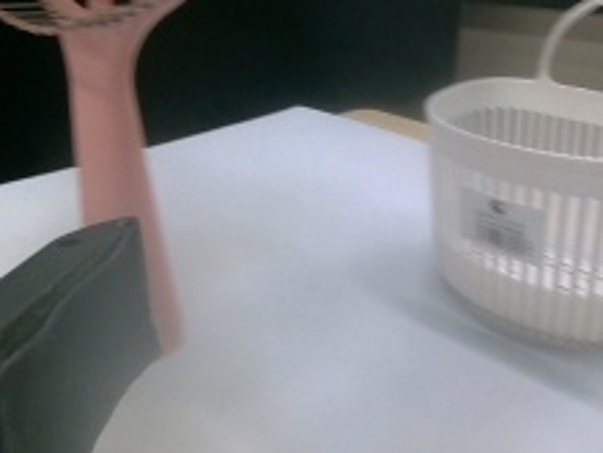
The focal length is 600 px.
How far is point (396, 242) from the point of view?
1.286ft

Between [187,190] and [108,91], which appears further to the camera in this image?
[187,190]

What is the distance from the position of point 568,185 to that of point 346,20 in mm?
1075

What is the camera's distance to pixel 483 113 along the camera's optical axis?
36.7cm

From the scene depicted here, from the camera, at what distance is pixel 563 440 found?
0.234m

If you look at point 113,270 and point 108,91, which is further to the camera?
point 108,91

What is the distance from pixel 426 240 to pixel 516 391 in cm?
14.5

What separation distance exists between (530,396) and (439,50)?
1.245m

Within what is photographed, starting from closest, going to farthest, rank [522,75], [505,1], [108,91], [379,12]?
1. [108,91]
2. [379,12]
3. [505,1]
4. [522,75]

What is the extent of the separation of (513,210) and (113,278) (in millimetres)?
221

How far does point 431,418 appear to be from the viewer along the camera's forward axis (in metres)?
0.254

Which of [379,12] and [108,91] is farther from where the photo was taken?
[379,12]

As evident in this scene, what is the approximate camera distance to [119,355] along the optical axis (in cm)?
8.6

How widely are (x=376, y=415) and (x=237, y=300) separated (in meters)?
0.121

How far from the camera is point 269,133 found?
625 mm

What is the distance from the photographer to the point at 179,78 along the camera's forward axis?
42.18 inches

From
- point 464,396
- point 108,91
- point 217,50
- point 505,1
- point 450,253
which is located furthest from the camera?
point 505,1

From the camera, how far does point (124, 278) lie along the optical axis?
86 millimetres

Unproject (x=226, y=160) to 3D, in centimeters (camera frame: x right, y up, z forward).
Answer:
(-6.7, 6.1, 55.8)

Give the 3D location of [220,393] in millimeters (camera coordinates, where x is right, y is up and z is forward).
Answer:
(-36, -76, 283)

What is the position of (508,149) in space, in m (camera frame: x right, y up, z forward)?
(0.093, 0.034, 0.256)

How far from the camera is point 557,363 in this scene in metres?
0.273

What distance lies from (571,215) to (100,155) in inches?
7.48
